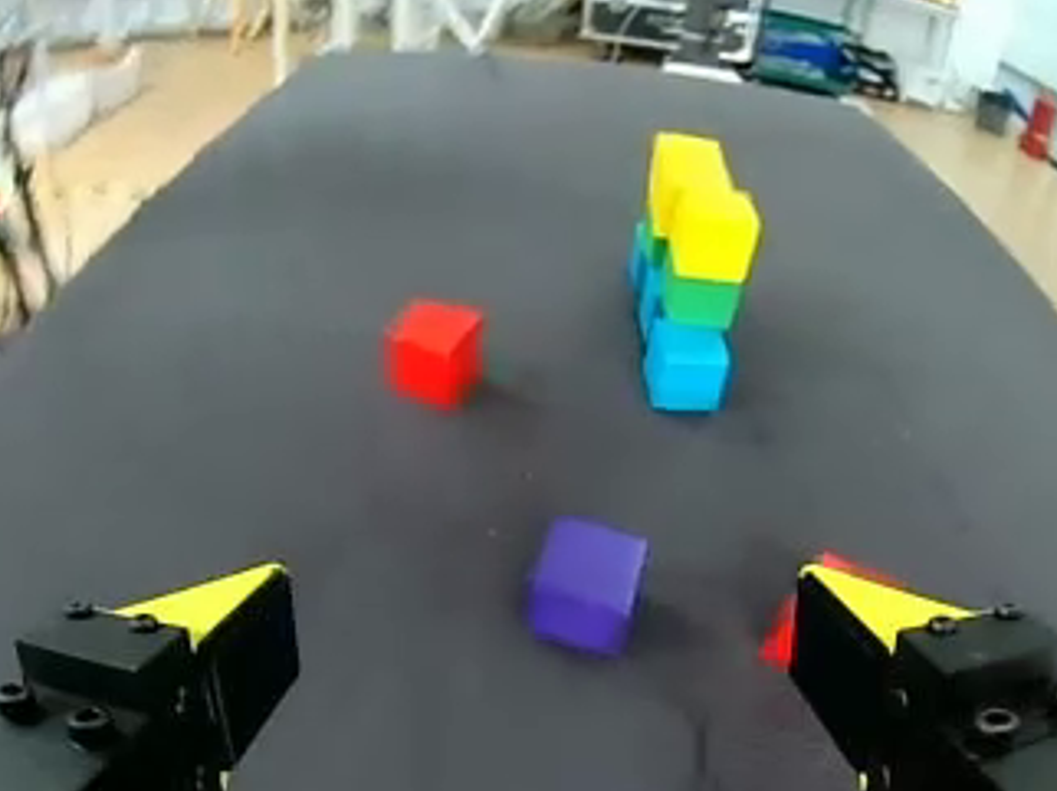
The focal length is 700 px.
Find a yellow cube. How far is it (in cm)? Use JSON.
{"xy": [720, 218], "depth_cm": 27.4}
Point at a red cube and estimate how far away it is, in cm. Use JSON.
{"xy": [434, 339], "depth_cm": 28.0}
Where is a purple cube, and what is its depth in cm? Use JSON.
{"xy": [589, 579], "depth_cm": 19.5}
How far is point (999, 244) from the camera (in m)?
0.503
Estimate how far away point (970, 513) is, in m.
0.261
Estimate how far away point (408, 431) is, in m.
0.274
